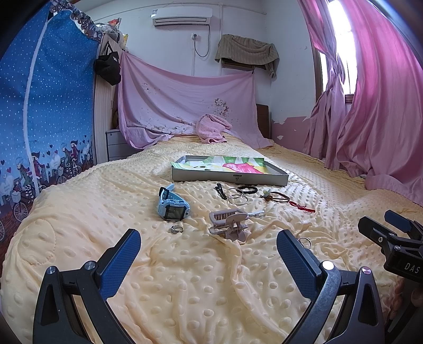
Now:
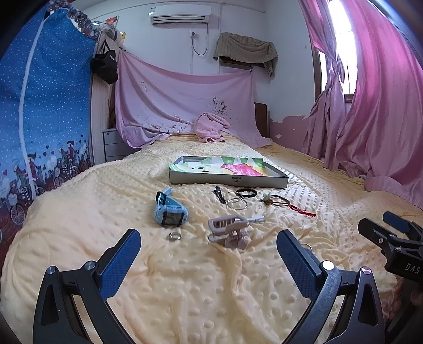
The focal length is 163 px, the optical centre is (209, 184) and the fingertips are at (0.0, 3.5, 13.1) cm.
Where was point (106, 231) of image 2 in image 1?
[110, 223]
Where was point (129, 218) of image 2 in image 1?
[133, 212]
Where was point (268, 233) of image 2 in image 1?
[268, 226]
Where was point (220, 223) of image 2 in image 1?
[220, 216]
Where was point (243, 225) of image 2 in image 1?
[243, 216]
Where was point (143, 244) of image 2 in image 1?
[144, 238]
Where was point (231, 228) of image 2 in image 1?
[231, 219]
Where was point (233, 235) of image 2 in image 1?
[233, 227]
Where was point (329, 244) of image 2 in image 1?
[328, 238]
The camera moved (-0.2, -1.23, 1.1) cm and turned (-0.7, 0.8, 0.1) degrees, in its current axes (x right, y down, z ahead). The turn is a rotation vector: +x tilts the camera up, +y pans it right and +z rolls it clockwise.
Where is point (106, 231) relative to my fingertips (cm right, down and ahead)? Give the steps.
Same point in image 1: (110, 223)
Lens distortion: too large to triangulate
Depth ≈ 19.0 cm
Right of the camera ≈ -14.4 cm
Down from the camera ≈ 6.7 cm
From the fingertips = (right, down, depth) - fingertips = (-14.4, 6.7, 19.0) - (0.0, 3.5, 13.1) = (-14.4, 3.2, 5.9) cm
If I closed now, would that point be between the fingertips? no
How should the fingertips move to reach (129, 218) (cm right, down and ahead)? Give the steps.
Same point in image 1: (133, 212)
Lens distortion: too large to triangulate
Depth ≈ 25.7 cm
Right of the camera ≈ -13.9 cm
Down from the camera ≈ 6.0 cm
From the fingertips = (right, down, depth) - fingertips = (-13.9, 6.0, 25.7) - (0.0, 3.5, 13.1) = (-13.9, 2.5, 12.6) cm
If I closed now, would that point be between the fingertips? no
